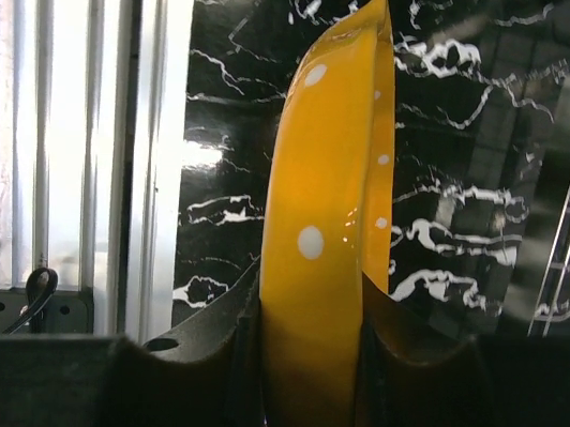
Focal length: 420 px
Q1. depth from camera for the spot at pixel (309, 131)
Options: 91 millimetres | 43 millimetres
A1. 91 millimetres

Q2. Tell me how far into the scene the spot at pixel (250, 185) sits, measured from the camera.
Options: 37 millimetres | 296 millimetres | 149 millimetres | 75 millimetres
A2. 296 millimetres

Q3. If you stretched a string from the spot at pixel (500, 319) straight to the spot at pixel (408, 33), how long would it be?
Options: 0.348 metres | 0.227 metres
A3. 0.227 metres

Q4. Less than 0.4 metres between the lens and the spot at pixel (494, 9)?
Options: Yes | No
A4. Yes

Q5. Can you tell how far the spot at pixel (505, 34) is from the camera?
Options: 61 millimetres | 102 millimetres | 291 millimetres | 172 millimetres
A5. 291 millimetres

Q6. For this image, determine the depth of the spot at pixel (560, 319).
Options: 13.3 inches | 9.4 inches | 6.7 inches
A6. 13.3 inches

